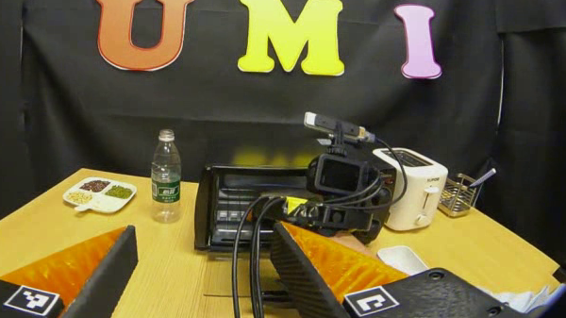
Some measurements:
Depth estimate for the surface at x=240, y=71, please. approximately 853 mm
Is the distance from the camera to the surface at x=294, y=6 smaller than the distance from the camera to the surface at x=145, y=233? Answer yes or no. no
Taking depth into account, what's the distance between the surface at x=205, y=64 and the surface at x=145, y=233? approximately 571 mm
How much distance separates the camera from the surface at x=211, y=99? approximately 859 mm
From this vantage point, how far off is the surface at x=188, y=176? approximately 923 mm
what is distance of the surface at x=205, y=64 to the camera approximately 825 mm
